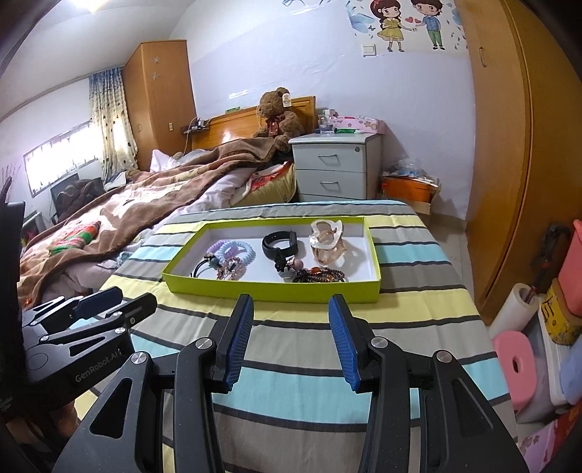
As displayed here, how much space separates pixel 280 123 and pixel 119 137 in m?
2.22

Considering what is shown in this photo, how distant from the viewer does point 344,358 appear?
0.08m

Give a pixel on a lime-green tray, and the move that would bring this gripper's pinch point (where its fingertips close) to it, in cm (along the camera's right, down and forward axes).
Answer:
(269,291), offset (-2.3, 1.6, 11.4)

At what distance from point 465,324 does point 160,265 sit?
45.9cm

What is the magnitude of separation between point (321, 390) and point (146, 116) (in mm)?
2581

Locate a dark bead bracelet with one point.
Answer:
[320, 275]

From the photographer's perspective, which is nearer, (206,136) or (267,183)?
(267,183)

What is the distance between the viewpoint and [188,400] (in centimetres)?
4.9

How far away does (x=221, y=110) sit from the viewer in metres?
1.82

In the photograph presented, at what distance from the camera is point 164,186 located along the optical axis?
1233 millimetres

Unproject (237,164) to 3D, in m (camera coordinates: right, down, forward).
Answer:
(-0.246, -0.378, 0.996)

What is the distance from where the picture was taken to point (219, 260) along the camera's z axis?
320mm

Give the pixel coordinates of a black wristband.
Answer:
(281, 243)

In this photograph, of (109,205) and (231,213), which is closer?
(231,213)

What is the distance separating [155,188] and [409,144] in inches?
65.52

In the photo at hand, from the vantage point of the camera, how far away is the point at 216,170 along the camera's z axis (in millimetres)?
976

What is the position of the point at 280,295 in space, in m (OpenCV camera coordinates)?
(-0.009, 0.057, 0.244)

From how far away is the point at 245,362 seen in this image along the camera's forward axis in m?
0.19

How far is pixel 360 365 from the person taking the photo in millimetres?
69

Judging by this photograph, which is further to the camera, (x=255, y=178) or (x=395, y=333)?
(x=255, y=178)
